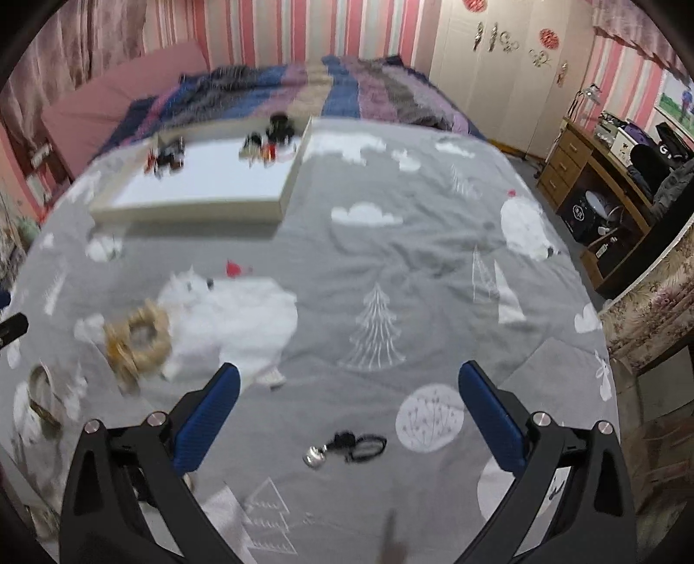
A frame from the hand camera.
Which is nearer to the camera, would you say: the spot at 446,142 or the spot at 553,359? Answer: spot at 553,359
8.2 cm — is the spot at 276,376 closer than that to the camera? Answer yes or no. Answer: no
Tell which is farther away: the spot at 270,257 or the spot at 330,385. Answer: spot at 270,257
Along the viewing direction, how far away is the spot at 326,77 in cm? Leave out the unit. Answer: 130.1
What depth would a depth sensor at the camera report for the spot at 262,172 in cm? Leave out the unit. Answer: 34.2
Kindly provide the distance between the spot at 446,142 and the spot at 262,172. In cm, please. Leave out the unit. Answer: 34.5
